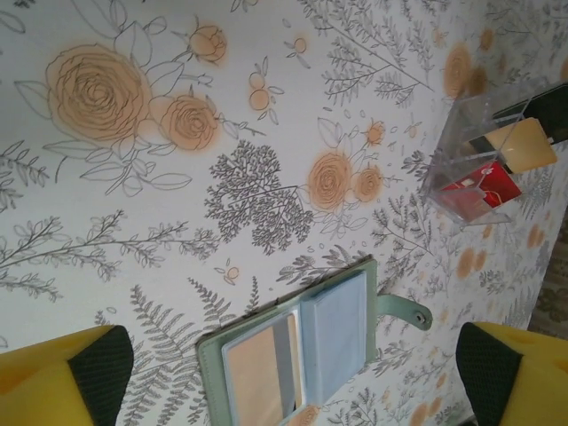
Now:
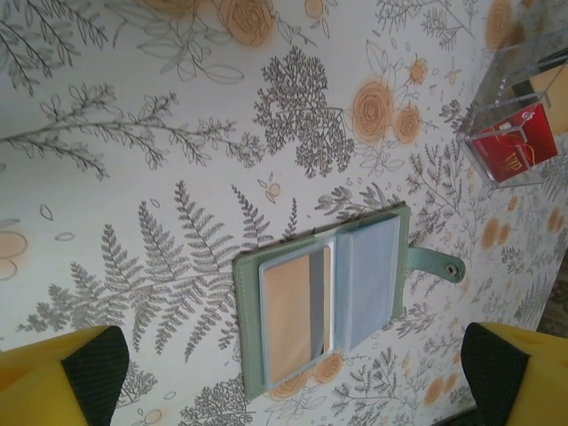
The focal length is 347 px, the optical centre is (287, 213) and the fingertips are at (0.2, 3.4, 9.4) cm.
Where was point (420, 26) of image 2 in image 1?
[373, 92]
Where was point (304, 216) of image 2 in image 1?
[266, 290]
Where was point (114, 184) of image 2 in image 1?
[68, 302]
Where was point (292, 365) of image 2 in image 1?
out of view
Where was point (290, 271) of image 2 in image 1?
[254, 344]
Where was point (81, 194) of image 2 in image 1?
[35, 318]
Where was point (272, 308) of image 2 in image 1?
[238, 381]
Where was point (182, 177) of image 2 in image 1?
[137, 282]
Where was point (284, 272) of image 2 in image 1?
[248, 347]
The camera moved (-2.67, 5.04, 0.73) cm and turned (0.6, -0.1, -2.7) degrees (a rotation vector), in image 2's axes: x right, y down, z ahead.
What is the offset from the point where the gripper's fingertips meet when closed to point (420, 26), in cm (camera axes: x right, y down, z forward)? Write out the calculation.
Match in image 1: (373, 92)
Lens distortion: small
Without the rotation = (373, 92) rotated by (-0.6, 0.1, 2.7) degrees = (379, 100)
Parallax in y = 100 - 26 = 74 px
Pixels from centre = 100 - 213 = -113 px
Depth = (focal length * move down - pixels from centre * move ahead) / parallax = (347 * 5.04 - (-113) * 0.73) / 74 = (1748.88 - (-82.49)) / 74 = 1831.37 / 74 = 24.7 cm
Right of the camera ≈ 9.6 cm
Down from the camera ≈ -13.5 cm
From the fingertips = (right, down, depth) - fingertips = (9.6, -13.5, 24.7) - (0.2, 3.4, 9.4) = (9.4, -16.9, 15.3) cm
Would closing now pinch that exact spot? no
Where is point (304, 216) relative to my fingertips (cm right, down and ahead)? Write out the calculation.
Match in image 1: (266, 290)
Lens distortion: small
Without the rotation = (266, 290) rotated by (-0.6, 0.1, 2.7) degrees = (263, 293)
Parallax in y = 293 - 216 = 77 px
Pixels from centre = 293 - 213 = 80 px
Depth = (focal length * move down - pixels from centre * move ahead) / parallax = (347 * 5.04 - 80 * 0.73) / 77 = (1748.88 - 58.4) / 77 = 1690.48 / 77 = 22.0 cm
Right of the camera = (x - centre x) * depth / focal length = (304 - 287) * 22.0 / 347 = 1.1 cm
Down from the camera = (y - centre y) * depth / focal length = (216 - 213) * 22.0 / 347 = 0.2 cm
From the fingertips = (right, down, depth) - fingertips = (1.1, 0.2, 22.0) - (0.2, 3.4, 9.4) = (0.9, -3.2, 12.6) cm
Would closing now pinch that exact spot? no
